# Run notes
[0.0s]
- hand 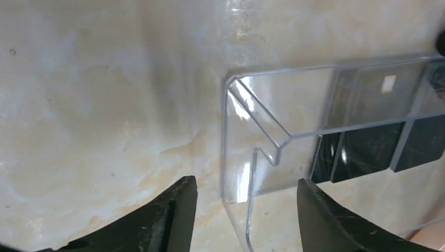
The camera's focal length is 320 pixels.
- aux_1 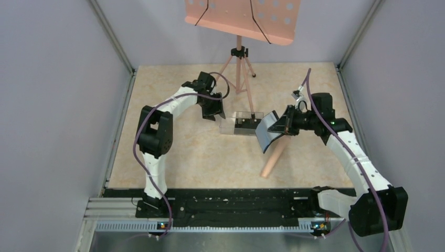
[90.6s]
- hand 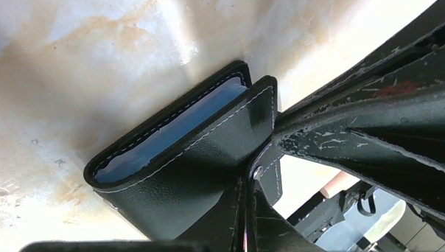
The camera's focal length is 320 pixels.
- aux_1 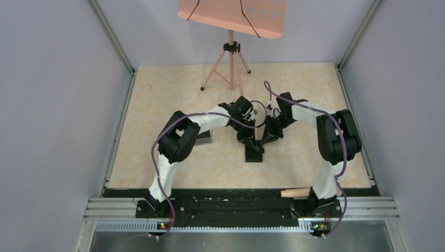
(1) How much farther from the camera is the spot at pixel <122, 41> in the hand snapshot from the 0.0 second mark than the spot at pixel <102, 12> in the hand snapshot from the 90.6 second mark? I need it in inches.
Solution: 2.1 inches
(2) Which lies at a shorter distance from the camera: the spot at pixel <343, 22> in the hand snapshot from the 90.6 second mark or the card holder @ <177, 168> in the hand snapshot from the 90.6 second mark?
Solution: The card holder @ <177, 168> in the hand snapshot from the 90.6 second mark
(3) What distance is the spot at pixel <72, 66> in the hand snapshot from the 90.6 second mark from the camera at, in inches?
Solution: 3.5 inches
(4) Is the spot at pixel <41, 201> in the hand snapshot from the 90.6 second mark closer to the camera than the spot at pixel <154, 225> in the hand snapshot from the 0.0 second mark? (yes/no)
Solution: No
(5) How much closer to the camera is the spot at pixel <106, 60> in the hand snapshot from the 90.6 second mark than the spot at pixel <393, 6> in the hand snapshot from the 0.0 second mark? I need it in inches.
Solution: 3.2 inches
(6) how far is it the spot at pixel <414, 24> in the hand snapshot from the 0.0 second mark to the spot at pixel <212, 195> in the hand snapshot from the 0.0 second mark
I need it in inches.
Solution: 6.4 inches
